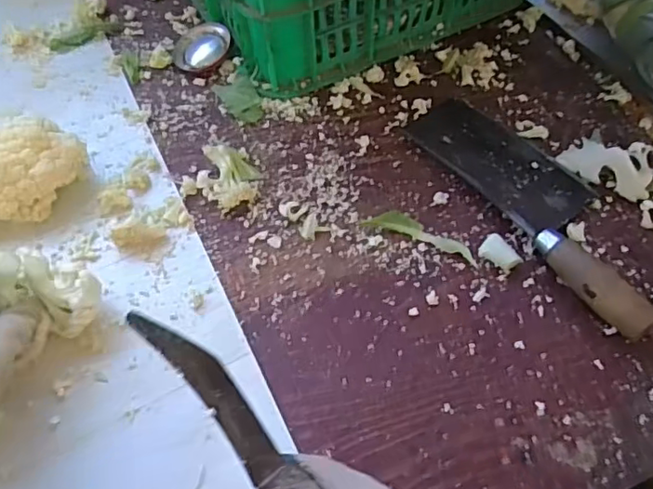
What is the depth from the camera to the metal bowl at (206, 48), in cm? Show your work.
Edges: (173, 49), (229, 49)
Actual size across the line of sight ≈ 6.1 cm
Size in the image = 229 - 173 = 56 px
Focal length ≈ 590 px
Distance from the camera = focal length × actual size / size in the image = 590 × 6.1 / 56 = 64.3 cm
